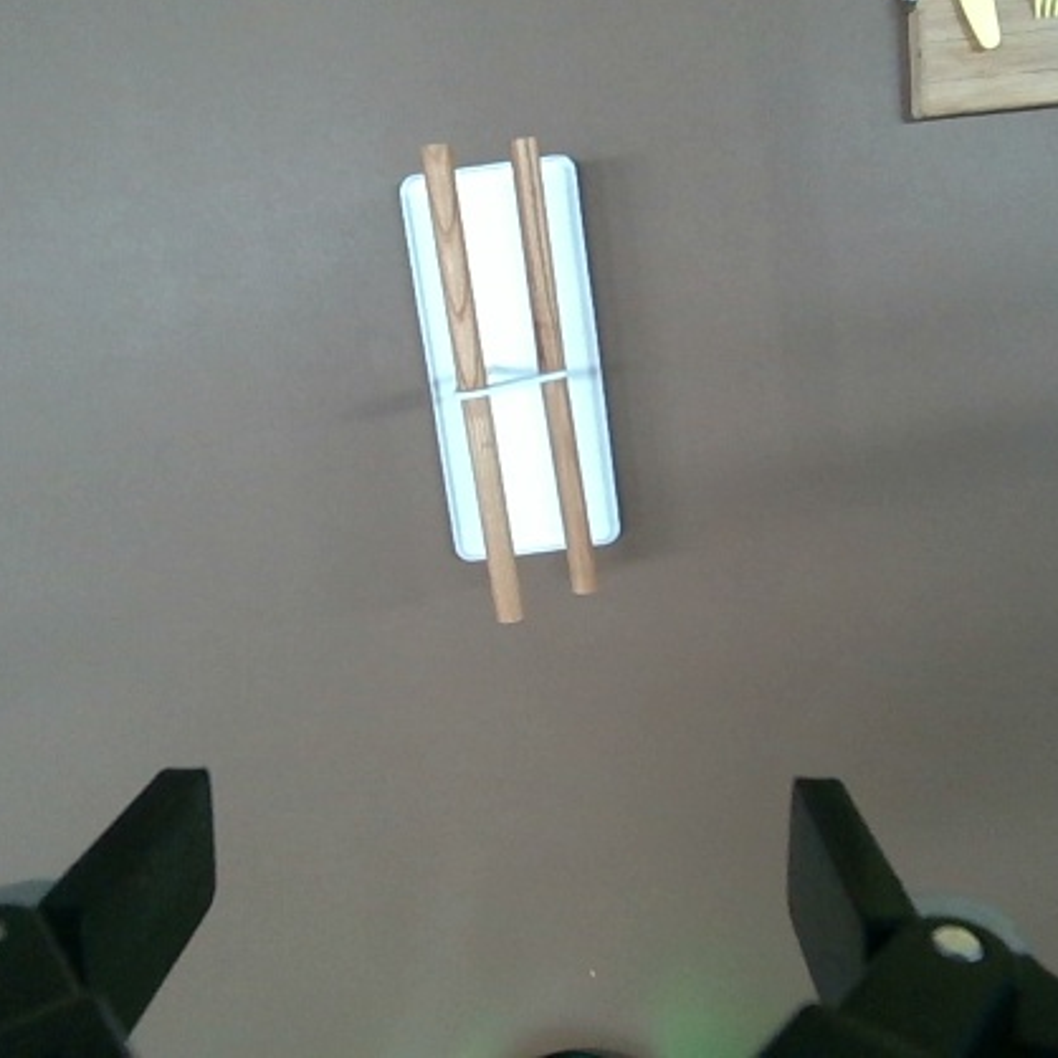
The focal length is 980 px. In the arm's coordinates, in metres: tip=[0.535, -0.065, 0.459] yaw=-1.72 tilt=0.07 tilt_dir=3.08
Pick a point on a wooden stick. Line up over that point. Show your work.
Wooden stick: pixel (436, 158)
Spot straight below the gripper: (542, 460)
Error right in the image: about -0.046 m
Error up in the image: about 0.159 m
Image right, in the arm's axes = (cos(yaw), sin(yaw)) = (cos(-1.72), sin(-1.72)) = (-0.149, -0.989)
Image up, in the arm's axes = (-sin(yaw), cos(yaw)) = (0.989, -0.149)
Move = error right * image right + error up * image up = -0.046 * (-0.149, -0.989) + 0.159 * (0.989, -0.149) = (0.164, 0.022) m
Goal = tip + move = (0.535, -0.065) + (0.164, 0.022) = (0.699, -0.043) m
Length of the move = sqrt(0.164^2 + 0.022^2) = 0.165 m
Lined up before the move (within 0.02 m)? 0.165 >= 0.02, so no
